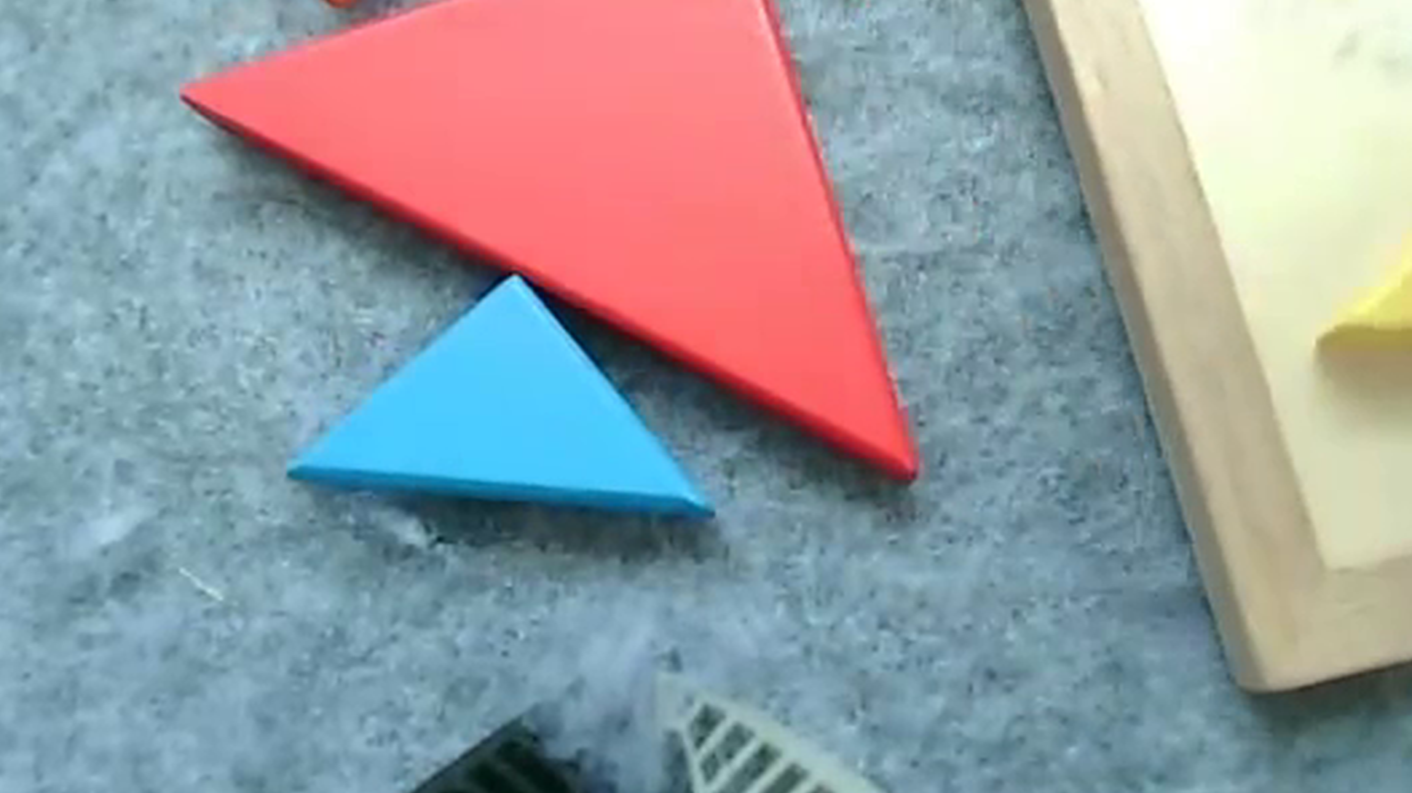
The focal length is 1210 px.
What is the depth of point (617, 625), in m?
0.14
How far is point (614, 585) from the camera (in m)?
0.14
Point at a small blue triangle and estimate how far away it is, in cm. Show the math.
Position in the image: (502, 416)
Edges: (500, 498), (519, 277)
Size in the image = sqrt((519 - 500)^2 + (498 - 277)^2) = 222 px
Physical size ≈ 2.4 cm
Distance from the camera = focal length * physical size / size in the image = 1210 * 2.4 / 222 = 13.1 cm
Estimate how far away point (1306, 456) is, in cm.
12.9
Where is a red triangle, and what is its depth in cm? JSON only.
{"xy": [609, 151], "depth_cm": 13.4}
